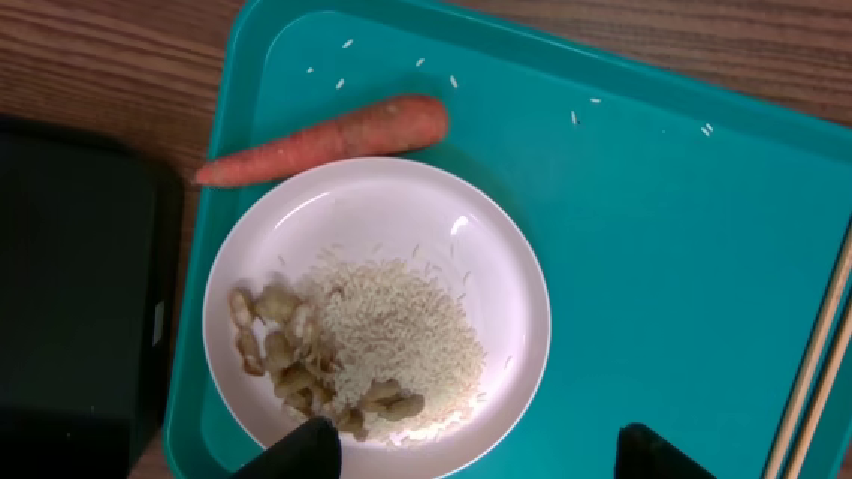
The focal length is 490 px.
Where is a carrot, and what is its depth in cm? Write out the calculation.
Location: (399, 124)
Endpoints: (202, 166), (448, 113)
Size in the image = √((448 − 202)² + (166 − 113)²) = 252 px
Actual size ≈ 12.3 cm
Depth = focal length × actual size ÷ size in the image = 490 × 12.3 ÷ 252 = 23.9 cm
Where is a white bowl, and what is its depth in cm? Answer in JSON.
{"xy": [369, 207], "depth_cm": 26.4}
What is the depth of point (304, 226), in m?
0.260
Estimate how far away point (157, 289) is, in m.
0.244
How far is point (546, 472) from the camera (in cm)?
31.0
